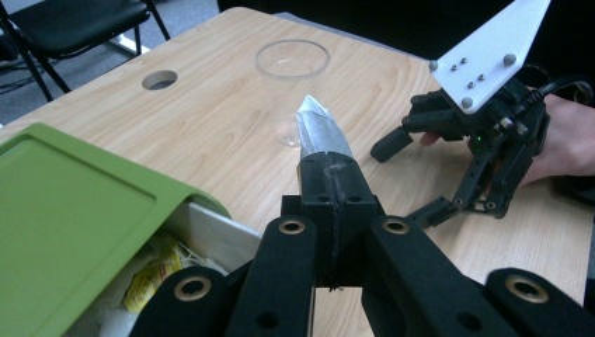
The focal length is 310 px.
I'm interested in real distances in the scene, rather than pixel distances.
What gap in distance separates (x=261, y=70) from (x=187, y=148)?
0.136 m

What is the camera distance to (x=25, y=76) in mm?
1589

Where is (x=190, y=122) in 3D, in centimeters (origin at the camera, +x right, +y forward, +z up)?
(-13.3, 37.6, 5.7)

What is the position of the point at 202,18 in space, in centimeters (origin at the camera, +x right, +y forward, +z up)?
(-63.8, 203.8, 100.8)

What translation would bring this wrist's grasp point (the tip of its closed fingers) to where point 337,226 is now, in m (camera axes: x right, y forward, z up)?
(0.001, -0.032, -0.008)

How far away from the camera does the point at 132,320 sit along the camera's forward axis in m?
0.166

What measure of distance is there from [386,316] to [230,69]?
43.8 cm

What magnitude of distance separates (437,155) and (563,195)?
0.380 ft

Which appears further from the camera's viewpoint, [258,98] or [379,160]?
[258,98]

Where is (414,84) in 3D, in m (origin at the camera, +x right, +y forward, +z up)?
(0.157, 0.407, 0.112)

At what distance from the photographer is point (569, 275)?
0.238 m

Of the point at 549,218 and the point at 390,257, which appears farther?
the point at 549,218

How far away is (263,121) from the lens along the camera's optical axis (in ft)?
1.219

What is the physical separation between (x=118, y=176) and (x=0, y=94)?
1997 mm

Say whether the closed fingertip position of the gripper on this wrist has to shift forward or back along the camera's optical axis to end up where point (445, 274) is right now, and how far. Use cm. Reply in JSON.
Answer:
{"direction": "back", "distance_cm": 5.6}

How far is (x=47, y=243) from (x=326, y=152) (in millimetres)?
128

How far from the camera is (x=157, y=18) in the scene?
3.863 ft

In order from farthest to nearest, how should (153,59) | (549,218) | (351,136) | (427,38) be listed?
(427,38) → (153,59) → (351,136) → (549,218)

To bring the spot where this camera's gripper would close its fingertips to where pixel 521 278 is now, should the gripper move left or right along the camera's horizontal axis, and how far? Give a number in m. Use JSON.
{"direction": "right", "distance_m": 0.032}

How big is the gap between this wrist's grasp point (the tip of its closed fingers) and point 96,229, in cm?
10.4

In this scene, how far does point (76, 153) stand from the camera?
0.164m

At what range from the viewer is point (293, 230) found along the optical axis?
7.3 centimetres

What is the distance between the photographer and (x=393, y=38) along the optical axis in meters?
1.372

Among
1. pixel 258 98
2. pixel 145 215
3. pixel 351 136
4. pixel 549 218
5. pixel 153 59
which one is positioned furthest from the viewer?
pixel 153 59

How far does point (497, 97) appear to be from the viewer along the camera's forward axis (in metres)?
0.208

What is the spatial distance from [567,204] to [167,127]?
16.82 inches

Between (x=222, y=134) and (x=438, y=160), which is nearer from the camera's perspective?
(x=438, y=160)
